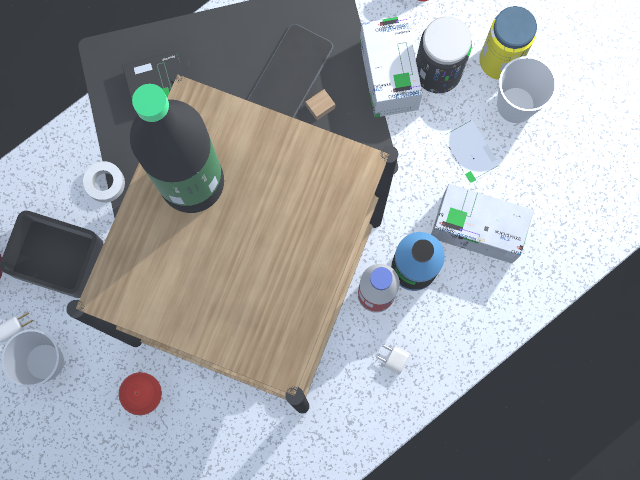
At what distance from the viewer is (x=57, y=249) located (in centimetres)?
162.2

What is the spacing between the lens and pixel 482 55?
1.64 metres

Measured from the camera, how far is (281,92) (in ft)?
5.44

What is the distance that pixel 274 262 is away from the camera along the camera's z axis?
1224 millimetres

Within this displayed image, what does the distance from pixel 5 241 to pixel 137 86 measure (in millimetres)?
309

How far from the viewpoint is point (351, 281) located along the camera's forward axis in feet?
5.29

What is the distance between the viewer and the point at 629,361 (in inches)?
97.51

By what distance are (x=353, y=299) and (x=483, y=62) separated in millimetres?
414

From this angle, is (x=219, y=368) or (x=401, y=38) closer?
(x=219, y=368)

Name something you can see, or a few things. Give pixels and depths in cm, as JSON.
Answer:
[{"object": "cup", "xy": [525, 88], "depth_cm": 165.6}, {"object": "jar", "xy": [443, 54], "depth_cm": 153.0}]

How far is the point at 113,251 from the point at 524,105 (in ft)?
2.40

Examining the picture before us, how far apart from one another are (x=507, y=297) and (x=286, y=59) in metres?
0.50

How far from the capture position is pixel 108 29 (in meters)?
2.63

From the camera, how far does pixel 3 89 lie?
102.63 inches

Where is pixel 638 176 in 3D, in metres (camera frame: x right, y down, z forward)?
(0.486, -0.097, 1.640)

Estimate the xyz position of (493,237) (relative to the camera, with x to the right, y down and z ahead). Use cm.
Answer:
(25.0, -0.4, 154.6)

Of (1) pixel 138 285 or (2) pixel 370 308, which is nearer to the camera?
(1) pixel 138 285

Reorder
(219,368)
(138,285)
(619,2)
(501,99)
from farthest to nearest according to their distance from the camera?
(619,2)
(501,99)
(219,368)
(138,285)
